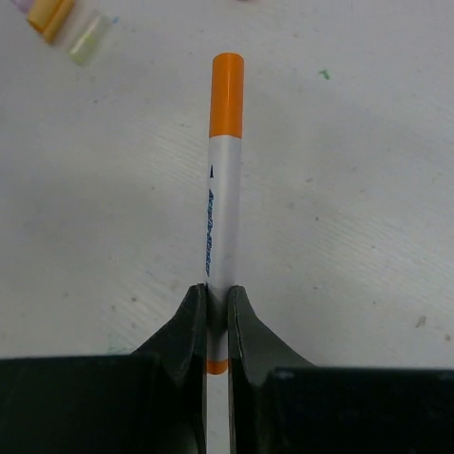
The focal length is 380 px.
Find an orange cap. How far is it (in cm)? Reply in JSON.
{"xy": [228, 64], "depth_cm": 13.5}
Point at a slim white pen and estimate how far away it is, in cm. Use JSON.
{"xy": [224, 131], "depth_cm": 13.6}
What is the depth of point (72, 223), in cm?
26.1
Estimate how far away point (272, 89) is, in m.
0.241
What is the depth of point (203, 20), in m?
0.258
